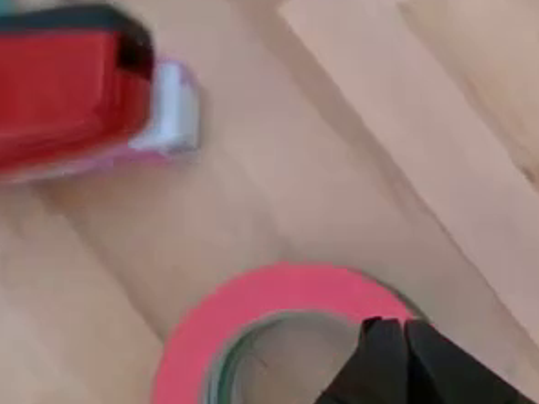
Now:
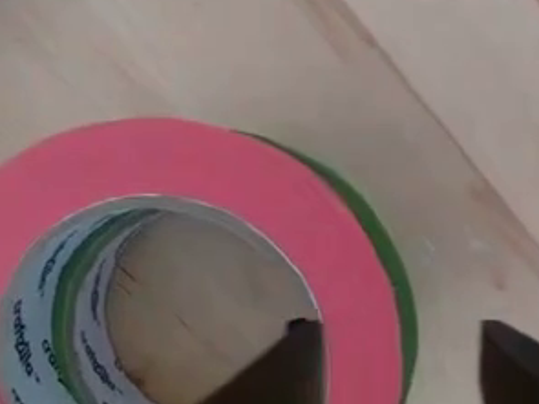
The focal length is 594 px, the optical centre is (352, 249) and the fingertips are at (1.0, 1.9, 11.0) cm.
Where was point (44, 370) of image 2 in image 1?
out of view
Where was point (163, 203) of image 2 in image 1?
[291, 314]
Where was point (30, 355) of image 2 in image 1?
out of view
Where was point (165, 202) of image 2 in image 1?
[292, 313]
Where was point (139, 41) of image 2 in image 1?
[278, 204]
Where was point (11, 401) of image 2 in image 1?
out of view
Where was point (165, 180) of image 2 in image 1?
[297, 300]
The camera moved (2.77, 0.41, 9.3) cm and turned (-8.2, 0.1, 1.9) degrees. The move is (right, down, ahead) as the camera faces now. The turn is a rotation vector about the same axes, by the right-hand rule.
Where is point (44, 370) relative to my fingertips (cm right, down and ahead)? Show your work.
Same point in image 1: out of view, so can't triangulate
Estimated depth ≈ 15.1 cm
Right of the camera = (x - centre x) · depth / focal length = (44 - 352) · 15.1 / 594 = -7.8 cm
Down from the camera = (y - centre y) · depth / focal length = (370 - 249) · 15.1 / 594 = 3.1 cm
Offset = (right, down, depth) - fingertips = (-7.8, 3.1, 15.1) - (1.0, 1.9, 11.0) = (-8.8, 1.2, 4.1) cm
Is that point where the fingertips would close? no
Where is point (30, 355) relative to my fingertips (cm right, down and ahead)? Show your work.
Same point in image 1: out of view, so can't triangulate
Estimated depth ≈ 14.6 cm
Right of the camera = (x - centre x) · depth / focal length = (30 - 352) · 14.6 / 594 = -7.9 cm
Down from the camera = (y - centre y) · depth / focal length = (355 - 249) · 14.6 / 594 = 2.6 cm
Offset = (right, down, depth) - fingertips = (-7.9, 2.6, 14.6) - (1.0, 1.9, 11.0) = (-8.9, 0.7, 3.6) cm
Is that point where the fingertips would close? no
